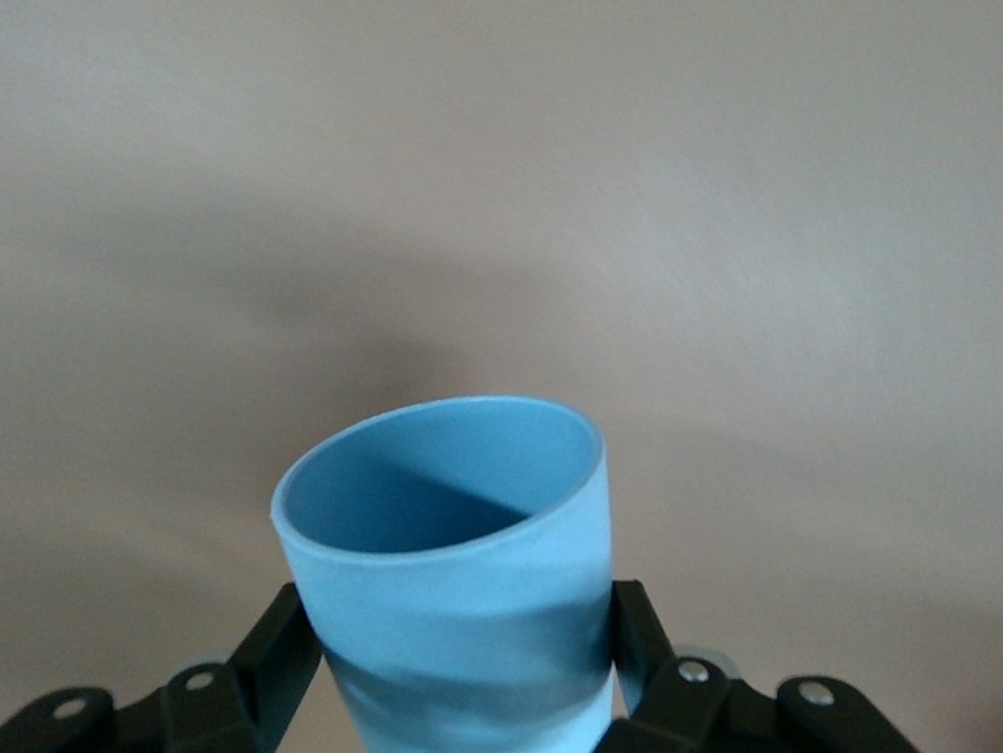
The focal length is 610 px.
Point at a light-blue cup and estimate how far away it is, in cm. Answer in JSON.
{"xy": [444, 526], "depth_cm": 18.1}
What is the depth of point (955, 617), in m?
0.29
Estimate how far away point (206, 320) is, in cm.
28.0
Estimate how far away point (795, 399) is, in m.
0.28
